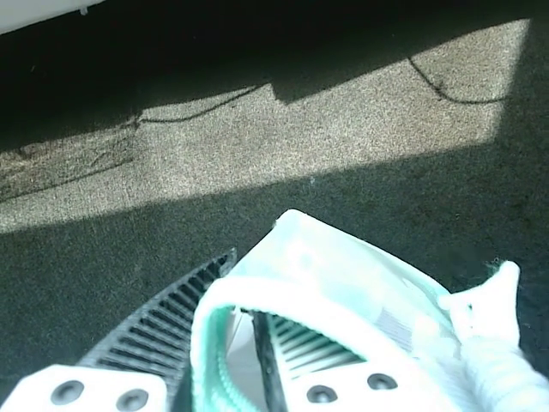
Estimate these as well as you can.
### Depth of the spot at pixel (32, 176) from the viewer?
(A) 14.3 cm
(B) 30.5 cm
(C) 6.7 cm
B

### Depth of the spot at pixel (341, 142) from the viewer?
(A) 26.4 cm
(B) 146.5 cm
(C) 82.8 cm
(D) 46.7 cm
A

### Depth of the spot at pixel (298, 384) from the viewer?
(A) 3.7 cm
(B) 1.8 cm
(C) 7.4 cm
C

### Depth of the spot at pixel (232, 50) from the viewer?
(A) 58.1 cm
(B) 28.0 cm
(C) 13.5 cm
B

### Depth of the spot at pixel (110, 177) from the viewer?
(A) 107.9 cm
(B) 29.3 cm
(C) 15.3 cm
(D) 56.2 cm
B

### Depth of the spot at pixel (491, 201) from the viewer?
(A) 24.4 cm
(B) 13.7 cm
A

